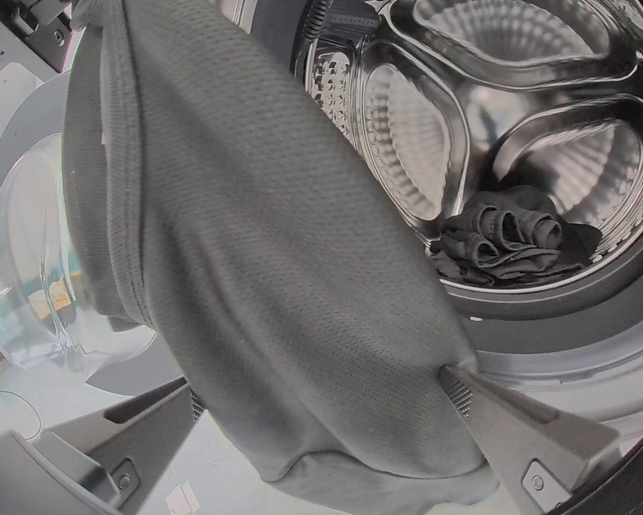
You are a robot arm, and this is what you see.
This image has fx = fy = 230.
- In this image, which is closer: the spot at <480, 315> or the spot at <489, 131>?
= spot at <480, 315>
- How far from the camera would you say the spot at <516, 355> is in centimeters? Roughly is fine. Leave out the unit.
= 11
- quick q: the spot at <510, 312> under 7 centimeters from the cam? (Y/N)
= N.
- Is the spot at <519, 343> farther from the camera than the spot at <506, 311>? (Y/N)
= N.
- What distance is the spot at <508, 272> from the camera at in centimeters? Roughly is fine. Leave out the unit.
= 16
- Find the distance between the spot at <516, 355> and the spot at <480, 315>. [centimeters] Roughly is fine. Leave out the unit.
= 5
